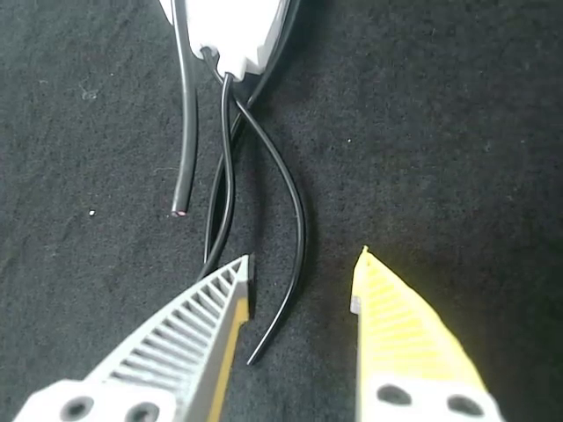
**Question:** whether the spot at pixel (536, 16) is farther from the viewer than the spot at pixel (70, 171)
Reply YES or NO.
**Answer:** NO.

**Question:** Which is closer: the spot at pixel (184, 173), the spot at pixel (84, 167)? Use a full sentence.
**Answer:** Measured from the camera, the closer of the spot at pixel (184, 173) and the spot at pixel (84, 167) is the spot at pixel (184, 173).

**Question:** How far off is the spot at pixel (477, 135) from whoever took this picture? Use a full sentence.
**Answer:** Along the camera's viewing axis, the spot at pixel (477, 135) is 13.5 centimeters out.

